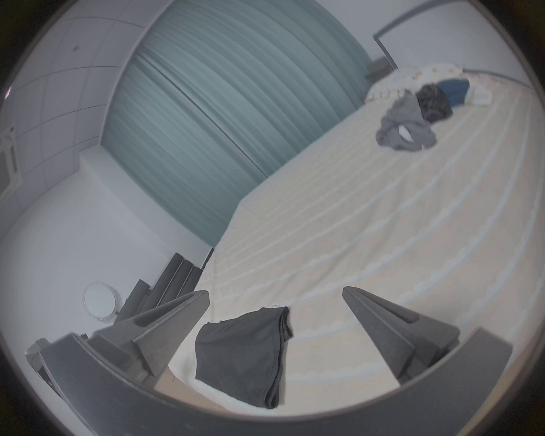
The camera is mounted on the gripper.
Input: Give me the depth of the spot at (222,230). Reply in plain English.
Output: Around 2252 mm.
Input: What's the camera-distance offset of the spot at (165,208) beyond the spot at (279,164)? Reply in plain English.
Output: I'd say 531 mm.
Input: How far away from the viewer does the spot at (323,227) sit? Reply in plain English.
Output: Around 388 mm.
Input: What is the distance between the camera and the spot at (343,165)? Reply in plain English.
Output: That's 525 mm.
Input: Find the distance between the spot at (279,164) and the spot at (165,208). Reply in plain English.
Output: Around 1964 mm.
Input: Give me the depth of the spot at (263,265). Reply in plain English.
Output: Estimated at 466 mm.
